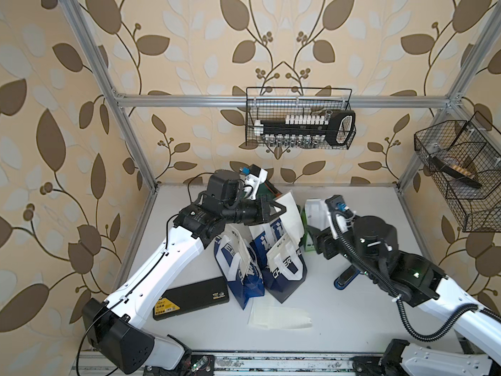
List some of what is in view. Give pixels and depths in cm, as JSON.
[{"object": "blue stapler", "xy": [341, 283], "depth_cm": 90.9}, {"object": "dark object in right basket", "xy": [453, 173], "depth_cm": 75.3}]
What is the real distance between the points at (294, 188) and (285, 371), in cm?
74.8
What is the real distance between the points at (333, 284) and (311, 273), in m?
0.086
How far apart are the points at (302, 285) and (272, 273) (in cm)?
19.9
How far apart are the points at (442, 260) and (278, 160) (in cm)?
75.9
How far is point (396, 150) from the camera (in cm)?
110.2
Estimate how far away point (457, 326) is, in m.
0.441
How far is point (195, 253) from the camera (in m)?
0.499
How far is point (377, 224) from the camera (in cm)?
46.7
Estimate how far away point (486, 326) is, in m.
0.414
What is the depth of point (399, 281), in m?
0.451
